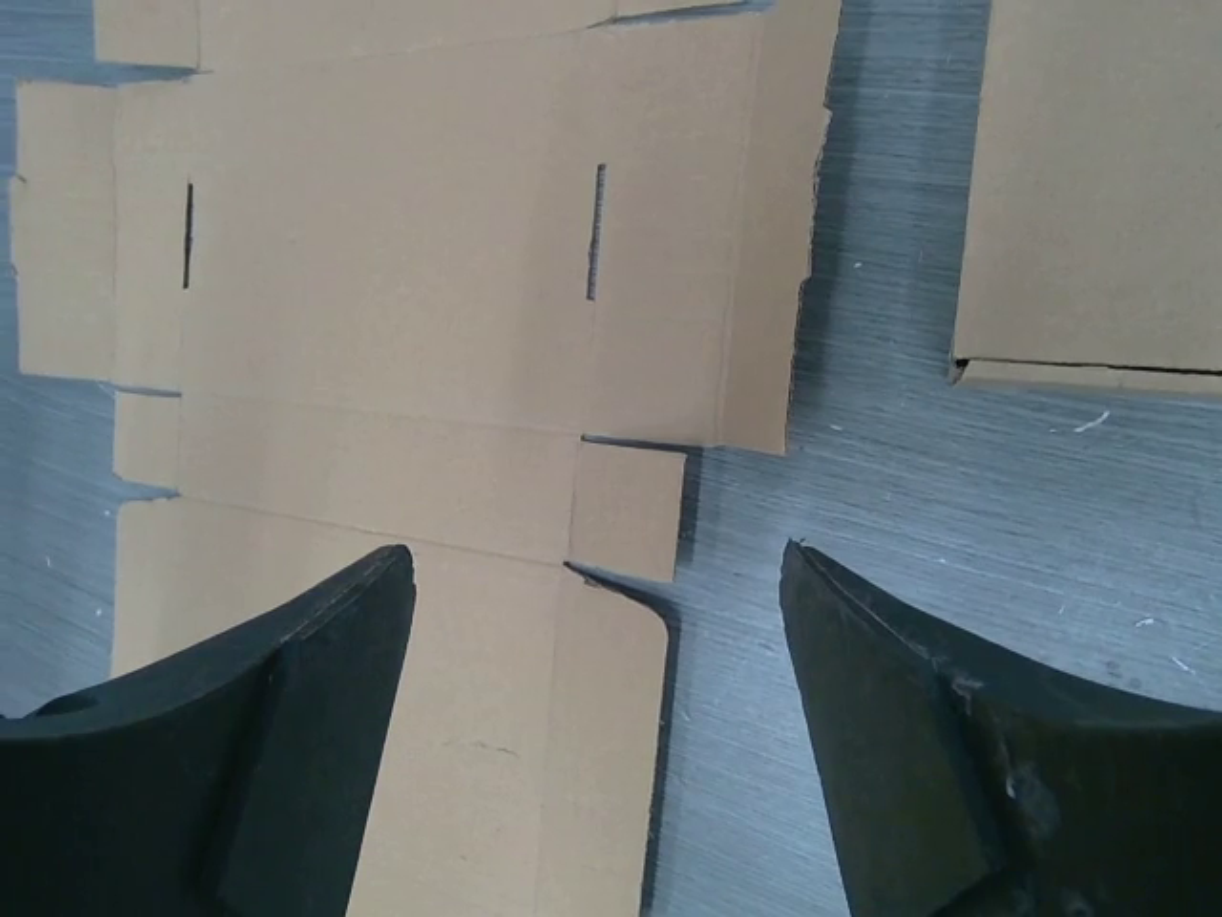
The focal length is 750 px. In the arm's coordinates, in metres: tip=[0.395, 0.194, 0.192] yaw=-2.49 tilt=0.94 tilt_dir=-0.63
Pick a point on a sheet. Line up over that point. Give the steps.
Sheet: pixel (422, 287)
Spot straight below the gripper: (751, 515)
Offset right in the picture ~ -0.160 m
Offset up in the picture ~ 0.110 m
Picture right, in the arm's axes = (cos(yaw), sin(yaw)) = (cos(-2.49), sin(-2.49)) = (-0.795, -0.606)
Picture up, in the arm's axes = (-sin(yaw), cos(yaw)) = (0.606, -0.795)
Move = offset right * picture right + offset up * picture up = -0.160 * (-0.795, -0.606) + 0.110 * (0.606, -0.795) = (0.194, 0.010) m
Target = tip + move = (0.395, 0.194) + (0.194, 0.010) = (0.589, 0.204) m
Distance to move = sqrt(0.194**2 + 0.010**2) = 0.194 m
Lined up before the move (within 0.02 m)? 0.194 >= 0.02, so no
